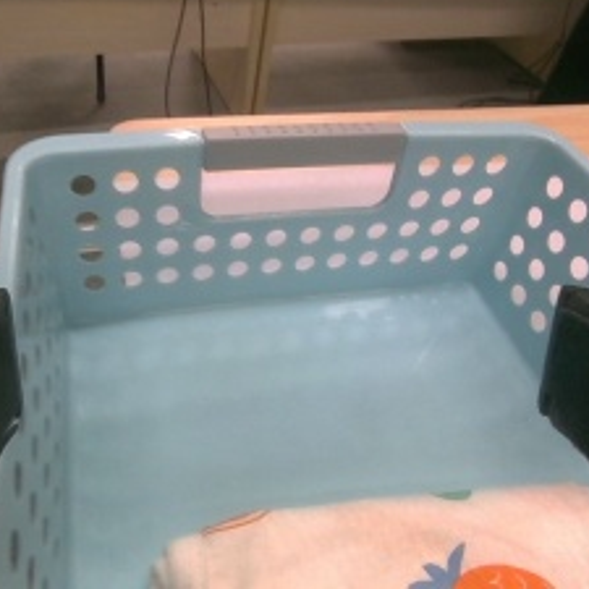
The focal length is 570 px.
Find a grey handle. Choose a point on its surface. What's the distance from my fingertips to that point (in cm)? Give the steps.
Where the fingertips would meet: pixel (271, 313), depth ~ 11.4 cm
Grey handle: pixel (304, 145), depth ~ 21.2 cm
Forward = object depth - fingertip depth = 21.2 - 11.4 = 9.8 cm
Right of the fingertips ~ 2.1 cm
Down from the fingertips ~ -5.6 cm
Total distance = sqrt(forward**2 + right**2 + down**2) = sqrt(9.8**2 + 2.1**2 + (-5.6)**2) = 11.5 cm
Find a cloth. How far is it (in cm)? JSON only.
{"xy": [399, 543], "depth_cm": 17.3}
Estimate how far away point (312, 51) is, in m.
1.985
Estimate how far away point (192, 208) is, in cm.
21.9
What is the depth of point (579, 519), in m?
0.181
